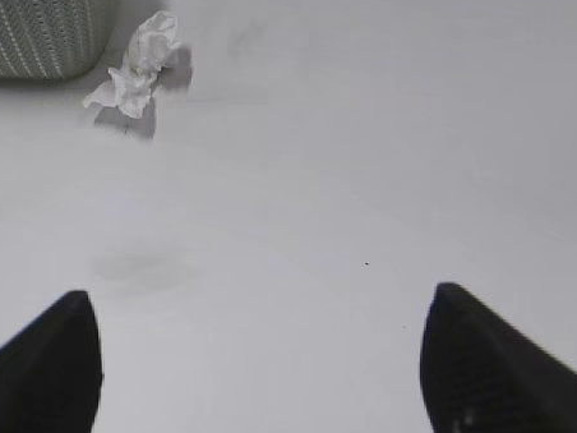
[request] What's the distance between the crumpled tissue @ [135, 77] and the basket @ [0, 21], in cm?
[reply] 9.3cm
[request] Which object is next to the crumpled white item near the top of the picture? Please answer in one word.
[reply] Basket
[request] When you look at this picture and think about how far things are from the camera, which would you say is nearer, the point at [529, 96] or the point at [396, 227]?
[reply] the point at [396, 227]
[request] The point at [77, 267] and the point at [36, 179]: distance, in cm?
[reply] 7.8cm
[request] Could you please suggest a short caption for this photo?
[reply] Gripper over a mostly bare surface
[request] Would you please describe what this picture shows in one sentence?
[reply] A pale, mostly empty surface is seen from above, with a crumpled white tissue beside a grey woven-looking basket at the top left and two dark gripper fingers at the bottom.
